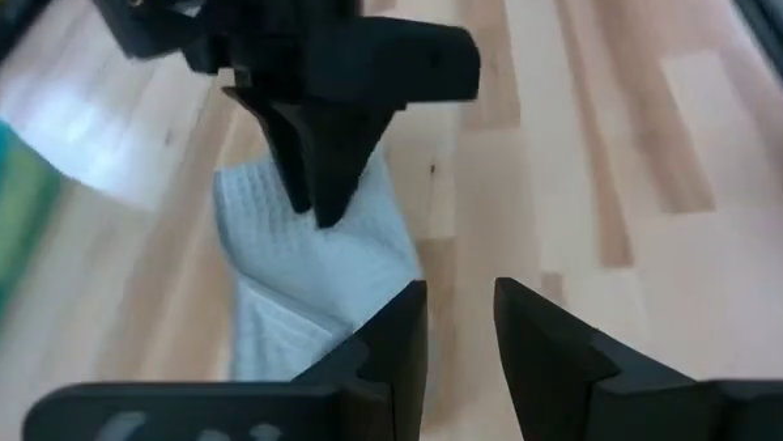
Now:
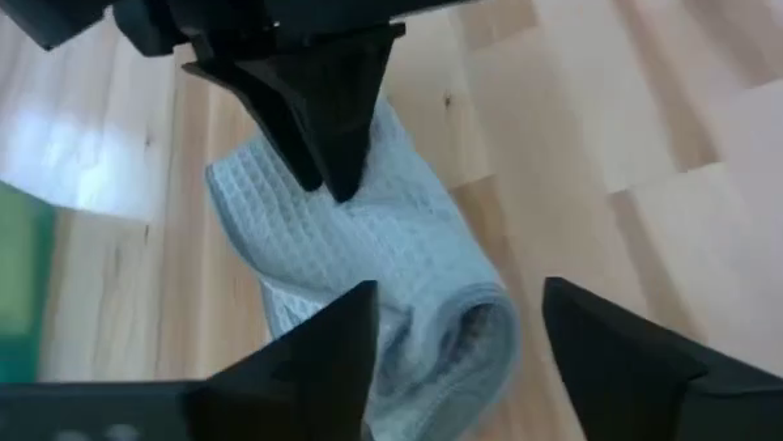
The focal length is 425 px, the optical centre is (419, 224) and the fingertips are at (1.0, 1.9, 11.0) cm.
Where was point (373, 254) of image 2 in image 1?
[338, 275]
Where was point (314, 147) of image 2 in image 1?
[311, 177]
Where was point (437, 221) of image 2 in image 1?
[396, 259]
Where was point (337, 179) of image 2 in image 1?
[323, 209]
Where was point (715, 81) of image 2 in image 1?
[642, 203]
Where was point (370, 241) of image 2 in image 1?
[338, 264]
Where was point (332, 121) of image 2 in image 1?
[332, 161]
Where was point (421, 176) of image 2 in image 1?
[393, 222]
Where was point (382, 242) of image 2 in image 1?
[348, 267]
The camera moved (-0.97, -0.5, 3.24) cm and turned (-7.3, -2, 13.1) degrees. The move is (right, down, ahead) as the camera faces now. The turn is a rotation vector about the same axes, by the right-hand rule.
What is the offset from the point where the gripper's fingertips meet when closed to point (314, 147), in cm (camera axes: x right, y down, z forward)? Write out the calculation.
Same point in image 1: (311, 177)
Lens distortion: small
With the camera's turn undone = (311, 177) rotated by (7.3, 2, -13.1) degrees = (311, 147)
Shift in x = 311 − 314 = -3 px, too small to triangulate
Estimated depth ≈ 17.4 cm
Right of the camera = (x − centre x) × depth / focal length = (314 − 419) × 17.4 / 425 = -4.3 cm
Down from the camera = (y − centre y) × depth / focal length = (147 − 224) × 17.4 / 425 = -3.2 cm
From the fingertips = (right, down, depth) − fingertips = (-4.3, -3.2, 17.4) − (1.0, 1.9, 11.0) = (-5.3, -5.1, 6.4) cm
If I closed now, would that point be between the fingertips? no
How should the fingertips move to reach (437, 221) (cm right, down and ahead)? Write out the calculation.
Same point in image 1: (396, 259)
Lens distortion: small
With the camera's turn undone = (396, 259) rotated by (7.3, 2, -13.1) degrees = (413, 208)
Shift in x = 413 − 437 = -24 px
Pixels from centre = 413 − 419 = -6 px
Depth = (focal length × move right − pixels from centre × move ahead) / shift = (425 × (-0.97) − (-6) × 3.24) / (-24) = (-412.25 − (-19.44)) / (-24) = -392.81 / (-24) = 16.4 cm
Right of the camera = (x − centre x) × depth / focal length = (437 − 419) × 16.4 / 425 = 0.7 cm
Down from the camera = (y − centre y) × depth / focal length = (221 − 224) × 16.4 / 425 = -0.1 cm
From the fingertips = (right, down, depth) − fingertips = (0.7, -0.1, 16.4) − (1.0, 1.9, 11.0) = (-0.3, -2.0, 5.4) cm
If I closed now, would that point be between the fingertips? no
